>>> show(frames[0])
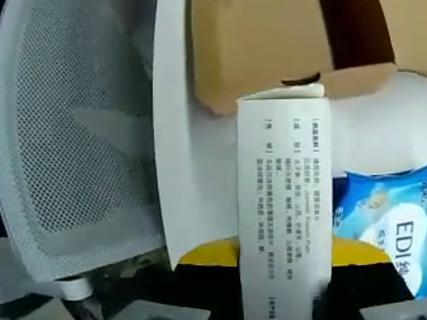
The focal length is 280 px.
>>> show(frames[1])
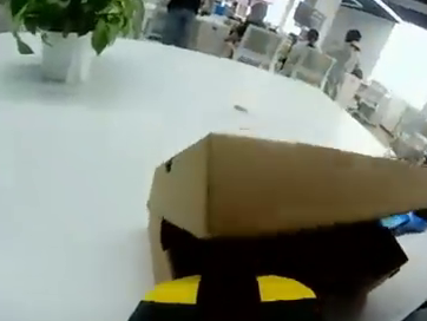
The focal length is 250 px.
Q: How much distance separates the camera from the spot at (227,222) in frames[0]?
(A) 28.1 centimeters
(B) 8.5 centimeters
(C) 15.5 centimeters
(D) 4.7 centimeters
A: (A) 28.1 centimeters
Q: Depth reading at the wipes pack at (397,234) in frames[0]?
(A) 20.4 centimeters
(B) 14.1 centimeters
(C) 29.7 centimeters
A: (A) 20.4 centimeters
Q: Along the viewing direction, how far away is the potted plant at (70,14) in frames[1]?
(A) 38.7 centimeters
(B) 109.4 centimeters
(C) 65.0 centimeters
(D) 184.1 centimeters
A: (A) 38.7 centimeters
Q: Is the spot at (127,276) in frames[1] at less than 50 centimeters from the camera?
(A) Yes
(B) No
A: (A) Yes
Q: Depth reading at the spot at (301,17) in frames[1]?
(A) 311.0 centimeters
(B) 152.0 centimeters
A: (A) 311.0 centimeters
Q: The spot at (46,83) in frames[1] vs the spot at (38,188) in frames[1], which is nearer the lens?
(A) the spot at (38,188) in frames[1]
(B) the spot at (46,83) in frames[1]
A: (A) the spot at (38,188) in frames[1]
